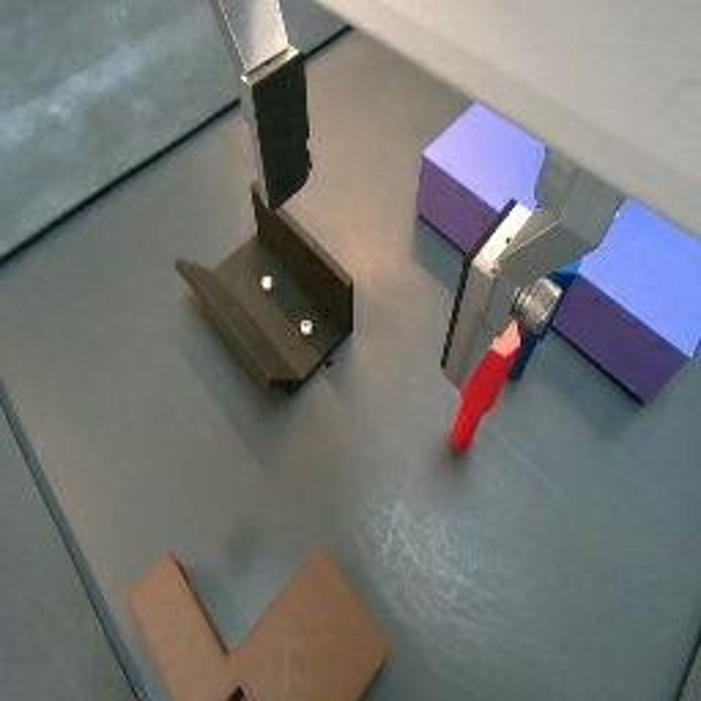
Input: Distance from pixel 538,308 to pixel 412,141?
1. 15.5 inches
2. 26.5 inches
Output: 1. 15.5 inches
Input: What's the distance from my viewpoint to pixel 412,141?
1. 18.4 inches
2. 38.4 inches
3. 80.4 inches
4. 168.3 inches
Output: 1. 18.4 inches
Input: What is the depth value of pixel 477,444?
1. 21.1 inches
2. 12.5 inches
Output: 2. 12.5 inches
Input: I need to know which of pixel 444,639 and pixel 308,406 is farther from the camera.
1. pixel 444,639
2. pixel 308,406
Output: 2. pixel 308,406
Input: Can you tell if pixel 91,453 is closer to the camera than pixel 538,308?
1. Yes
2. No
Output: 2. No
